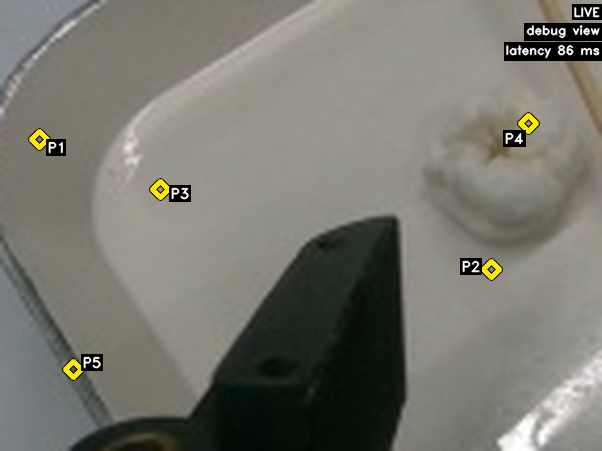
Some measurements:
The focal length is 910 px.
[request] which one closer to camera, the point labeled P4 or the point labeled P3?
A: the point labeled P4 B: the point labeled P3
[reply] A
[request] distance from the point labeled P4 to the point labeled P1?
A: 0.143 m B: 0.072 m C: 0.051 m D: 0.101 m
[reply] B
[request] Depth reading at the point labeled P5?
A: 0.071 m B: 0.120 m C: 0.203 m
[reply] B
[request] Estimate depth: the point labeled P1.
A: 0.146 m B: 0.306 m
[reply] A
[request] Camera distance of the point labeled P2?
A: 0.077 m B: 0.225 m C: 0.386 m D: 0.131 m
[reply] D
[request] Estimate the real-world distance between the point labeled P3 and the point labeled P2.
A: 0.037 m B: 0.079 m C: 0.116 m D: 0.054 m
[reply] D
